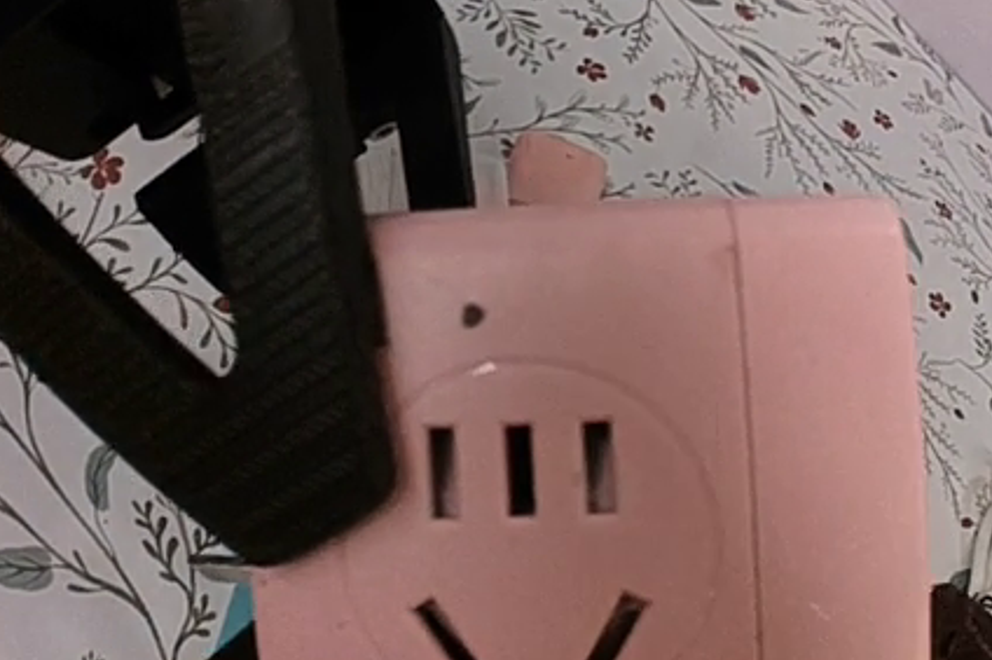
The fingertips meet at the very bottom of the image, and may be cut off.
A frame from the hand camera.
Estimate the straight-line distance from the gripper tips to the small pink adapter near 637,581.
1.6 inches
